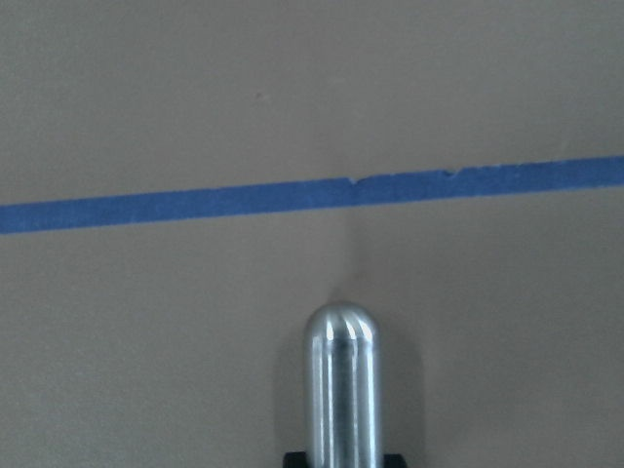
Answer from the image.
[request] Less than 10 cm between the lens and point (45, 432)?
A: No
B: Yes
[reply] A
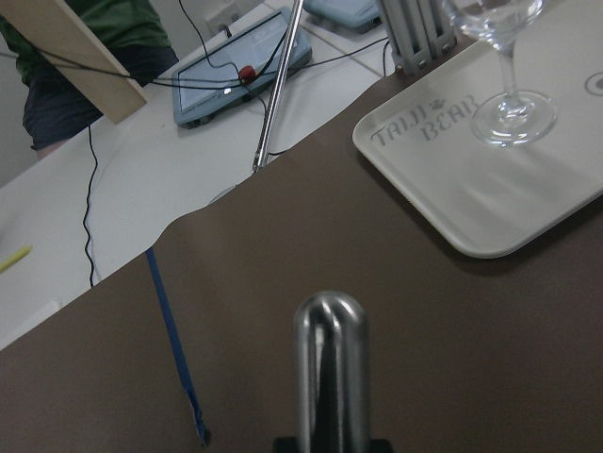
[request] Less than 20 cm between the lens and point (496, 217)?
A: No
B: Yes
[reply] A
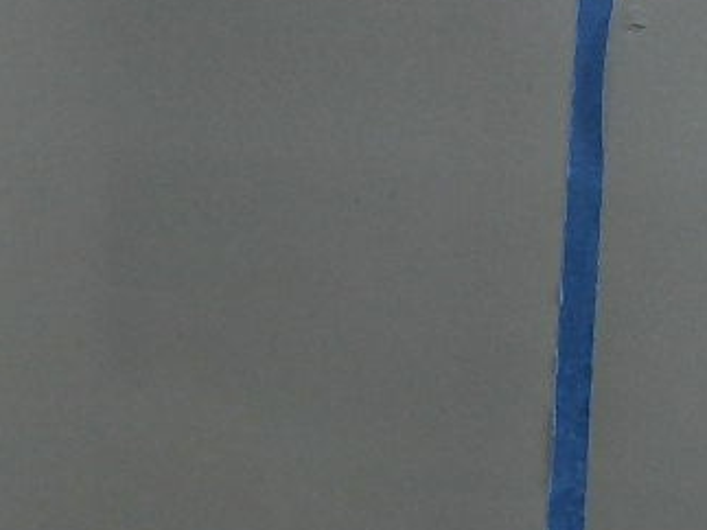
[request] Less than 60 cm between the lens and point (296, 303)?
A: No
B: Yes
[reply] B
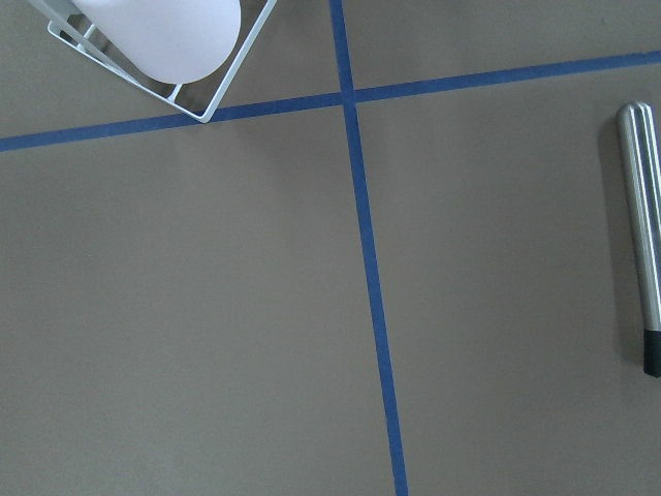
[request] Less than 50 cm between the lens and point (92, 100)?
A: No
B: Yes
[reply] B
